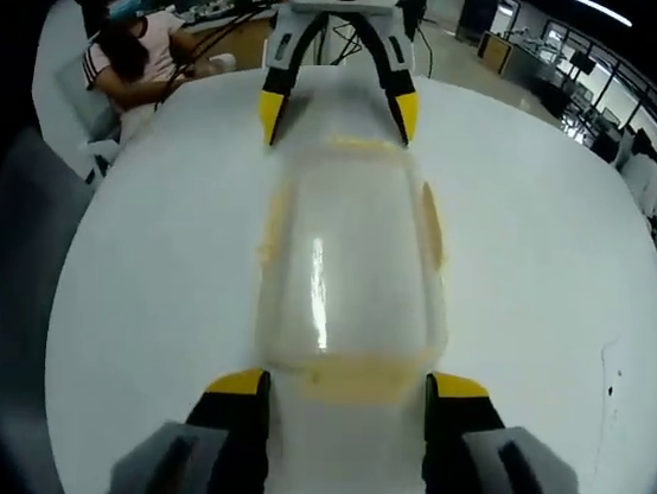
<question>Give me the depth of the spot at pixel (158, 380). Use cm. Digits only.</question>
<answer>11.5</answer>
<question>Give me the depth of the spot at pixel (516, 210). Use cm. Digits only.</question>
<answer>19.2</answer>
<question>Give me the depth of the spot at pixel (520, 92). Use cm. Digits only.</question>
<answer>250.7</answer>
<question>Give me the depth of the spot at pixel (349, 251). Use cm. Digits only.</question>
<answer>16.4</answer>
